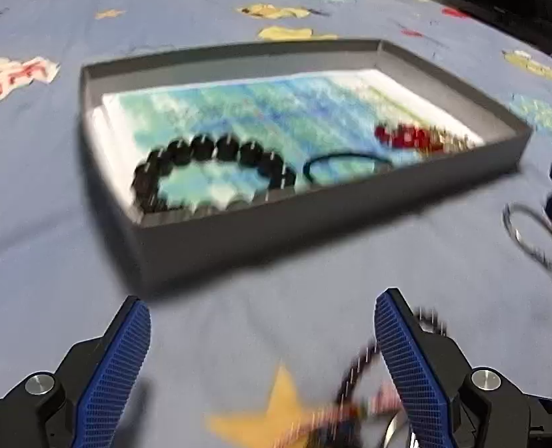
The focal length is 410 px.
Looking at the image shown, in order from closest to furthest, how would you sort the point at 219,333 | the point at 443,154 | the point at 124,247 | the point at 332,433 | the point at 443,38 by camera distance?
the point at 332,433 < the point at 219,333 < the point at 124,247 < the point at 443,154 < the point at 443,38

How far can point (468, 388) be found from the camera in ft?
0.245

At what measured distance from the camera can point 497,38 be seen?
27.27 inches

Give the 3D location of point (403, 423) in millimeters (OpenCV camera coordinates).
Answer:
(48, 75, 135)

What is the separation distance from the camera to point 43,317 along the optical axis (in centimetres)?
14.7

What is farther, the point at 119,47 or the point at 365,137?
the point at 119,47

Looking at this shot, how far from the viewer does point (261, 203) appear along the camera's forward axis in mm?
161

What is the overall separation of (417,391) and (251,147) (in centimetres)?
17.9

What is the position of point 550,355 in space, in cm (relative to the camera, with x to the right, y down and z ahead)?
(13.2, 6.6, 15.9)

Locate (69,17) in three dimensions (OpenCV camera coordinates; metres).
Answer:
(-0.286, -0.282, 0.462)

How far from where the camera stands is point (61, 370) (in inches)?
3.19

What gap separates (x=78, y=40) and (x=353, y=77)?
12.09 inches

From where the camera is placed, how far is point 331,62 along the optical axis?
366mm

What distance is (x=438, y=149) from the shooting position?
0.278 metres

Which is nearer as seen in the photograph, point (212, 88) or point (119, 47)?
point (212, 88)

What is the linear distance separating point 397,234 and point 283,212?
2.77 inches

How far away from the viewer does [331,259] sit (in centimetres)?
18.9

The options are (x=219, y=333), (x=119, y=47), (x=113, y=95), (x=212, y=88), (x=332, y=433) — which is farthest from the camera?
(x=119, y=47)

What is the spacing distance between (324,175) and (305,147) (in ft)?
0.106

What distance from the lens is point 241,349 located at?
0.150 metres

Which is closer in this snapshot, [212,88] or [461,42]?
[212,88]

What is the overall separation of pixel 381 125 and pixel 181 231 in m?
0.197

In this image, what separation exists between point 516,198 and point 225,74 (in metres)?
0.245
